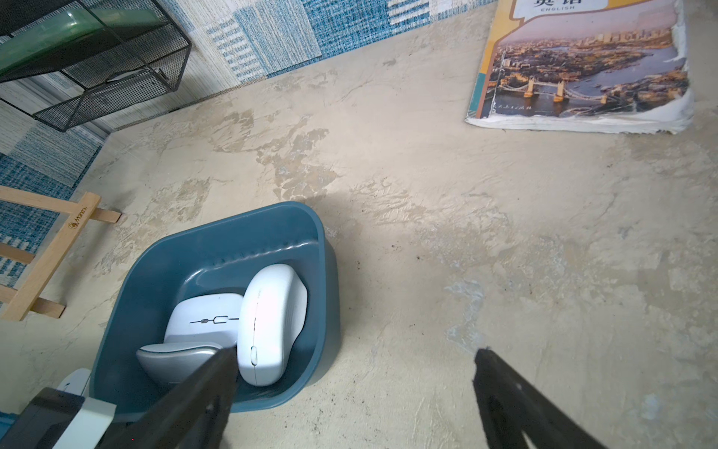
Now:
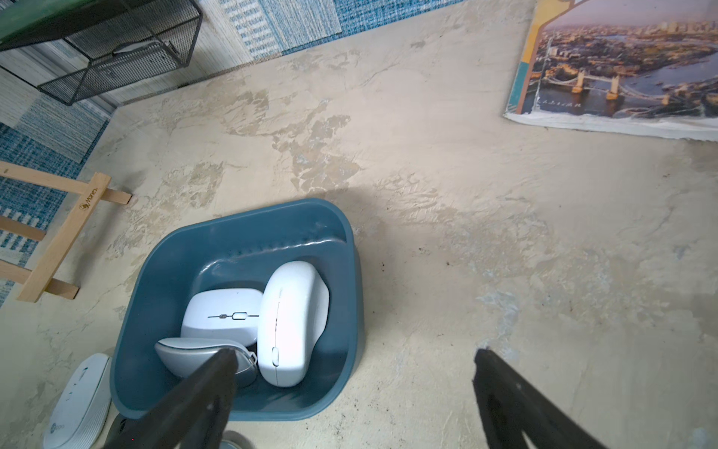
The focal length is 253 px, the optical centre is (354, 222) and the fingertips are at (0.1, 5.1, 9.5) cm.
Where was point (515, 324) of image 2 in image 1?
[480, 310]
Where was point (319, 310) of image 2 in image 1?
[297, 309]
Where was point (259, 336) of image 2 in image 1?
[238, 336]
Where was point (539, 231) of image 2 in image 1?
[500, 222]
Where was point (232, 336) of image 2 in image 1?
[212, 339]
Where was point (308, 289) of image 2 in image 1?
[286, 289]
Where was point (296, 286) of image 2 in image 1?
[274, 287]
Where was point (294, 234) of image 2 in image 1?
[274, 239]
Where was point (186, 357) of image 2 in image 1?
[167, 360]
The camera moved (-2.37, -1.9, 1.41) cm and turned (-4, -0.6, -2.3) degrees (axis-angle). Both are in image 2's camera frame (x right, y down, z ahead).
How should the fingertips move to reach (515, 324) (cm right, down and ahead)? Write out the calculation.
Match in image 1: (480, 310)
Lens distortion: small
Without the rotation = (480, 310) rotated by (4, 0.6, 2.3) degrees = (477, 296)
Disparity in x = 477 − 515 = -38 px
Pixels from centre = 477 − 354 = 123 px
Depth = (focal length × move right − pixels from centre × move ahead) ÷ disparity = (253 × (-2.37) − 123 × 1.41) ÷ (-38) = (-599.61 − 173.43) ÷ (-38) = -773.04 ÷ (-38) = 20.3 cm
Right of the camera ≈ 12.9 cm
Down from the camera ≈ 7.7 cm
Offset = (right, down, depth) − fingertips = (12.9, 7.7, 20.3) − (0.1, 5.1, 9.5) = (12.8, 2.6, 10.8) cm
Between the fingers? no
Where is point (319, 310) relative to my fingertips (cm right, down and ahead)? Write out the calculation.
Match in image 1: (297, 309)
Lens distortion: small
Without the rotation = (297, 309) rotated by (4, 0.6, 2.3) degrees = (298, 287)
Disparity in y = 287 − 310 = -23 px
Pixels from centre = 287 − 222 = 65 px
Depth = (focal length × move down − pixels from centre × move ahead) ÷ disparity = (253 × (-1.9) − 65 × 1.41) ÷ (-23) = (-480.7 − 91.65) ÷ (-23) = -572.35 ÷ (-23) = 24.9 cm
Right of the camera ≈ -3.5 cm
Down from the camera ≈ 8.1 cm
Offset = (right, down, depth) − fingertips = (-3.5, 8.1, 24.9) − (0.1, 5.1, 9.5) = (-3.6, 3.0, 15.4) cm
Between the fingers? no
